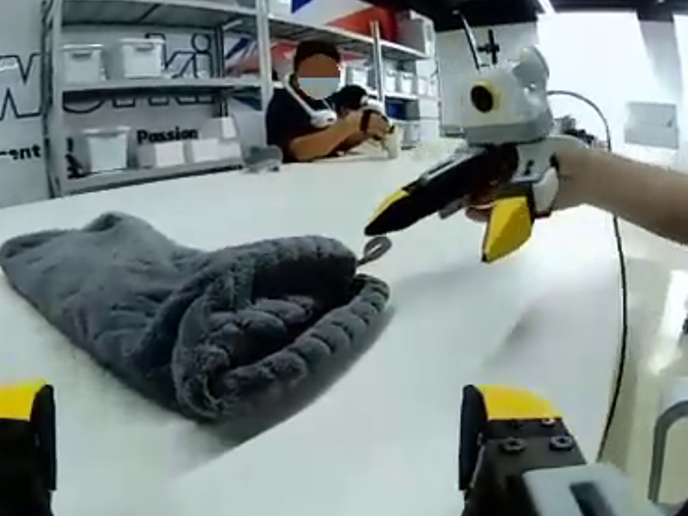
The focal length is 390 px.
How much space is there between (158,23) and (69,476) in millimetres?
3470

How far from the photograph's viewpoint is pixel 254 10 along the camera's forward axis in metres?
2.682

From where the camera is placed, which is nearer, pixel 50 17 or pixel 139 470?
pixel 139 470

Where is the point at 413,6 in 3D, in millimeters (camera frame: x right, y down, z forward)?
(1248, -3814, 5115)

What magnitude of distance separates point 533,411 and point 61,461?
185mm

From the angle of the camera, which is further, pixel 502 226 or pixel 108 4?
pixel 108 4

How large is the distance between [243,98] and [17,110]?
2.080 metres

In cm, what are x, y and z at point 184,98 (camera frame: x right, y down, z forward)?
(-140.5, -141.7, 307.3)

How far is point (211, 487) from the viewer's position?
133 millimetres

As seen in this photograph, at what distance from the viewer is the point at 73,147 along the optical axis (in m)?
2.351

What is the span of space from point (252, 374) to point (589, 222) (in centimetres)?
55.3

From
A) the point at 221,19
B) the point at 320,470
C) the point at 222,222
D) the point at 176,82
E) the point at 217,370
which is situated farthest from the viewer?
the point at 221,19

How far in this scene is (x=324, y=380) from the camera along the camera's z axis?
0.211 m

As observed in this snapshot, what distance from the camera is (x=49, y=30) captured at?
186.7cm

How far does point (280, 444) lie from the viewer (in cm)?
16.1

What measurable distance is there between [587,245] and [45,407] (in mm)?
518

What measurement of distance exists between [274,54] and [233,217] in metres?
3.694

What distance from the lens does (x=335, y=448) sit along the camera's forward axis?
16.1 centimetres

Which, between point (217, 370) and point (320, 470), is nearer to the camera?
point (320, 470)

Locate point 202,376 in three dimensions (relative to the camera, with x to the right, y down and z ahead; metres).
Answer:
(-0.061, 0.054, 0.161)

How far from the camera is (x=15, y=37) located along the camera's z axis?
173.0cm

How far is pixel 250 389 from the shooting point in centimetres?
16.8

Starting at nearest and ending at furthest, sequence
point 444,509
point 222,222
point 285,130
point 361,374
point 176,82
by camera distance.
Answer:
1. point 444,509
2. point 361,374
3. point 222,222
4. point 285,130
5. point 176,82
